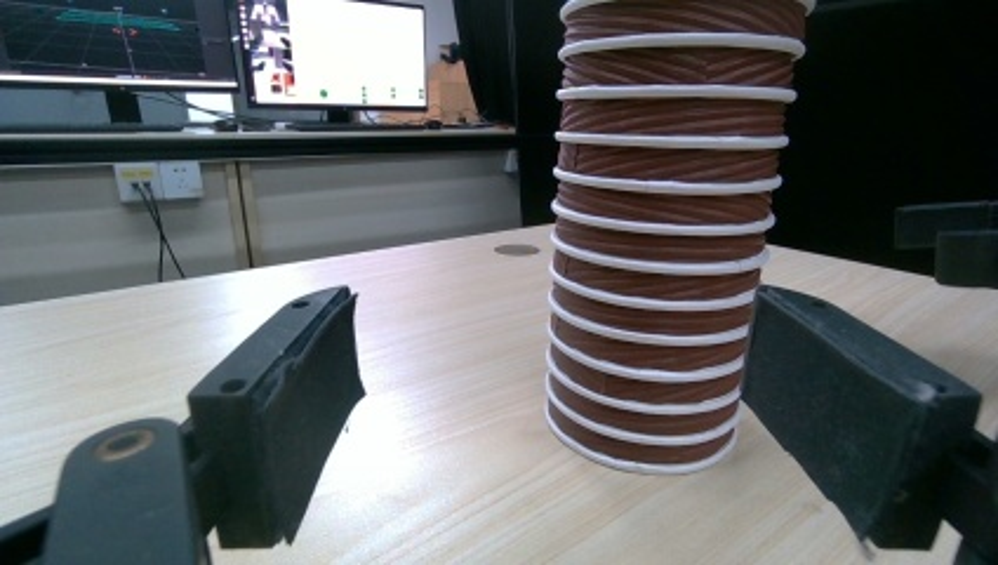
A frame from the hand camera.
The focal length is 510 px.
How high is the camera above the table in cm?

13.8 centimetres.

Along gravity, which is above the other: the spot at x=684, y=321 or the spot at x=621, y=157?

The spot at x=621, y=157.

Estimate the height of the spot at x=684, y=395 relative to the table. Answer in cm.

3.6 centimetres.

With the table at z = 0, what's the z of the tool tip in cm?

9.5 centimetres.

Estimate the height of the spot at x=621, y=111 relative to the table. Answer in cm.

13.9 centimetres.

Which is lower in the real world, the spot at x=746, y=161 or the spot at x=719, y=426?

The spot at x=719, y=426.

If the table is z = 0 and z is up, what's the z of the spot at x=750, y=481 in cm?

0.0 centimetres.

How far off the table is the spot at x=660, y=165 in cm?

12.1 centimetres.

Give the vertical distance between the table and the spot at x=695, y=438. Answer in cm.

1.7 centimetres.

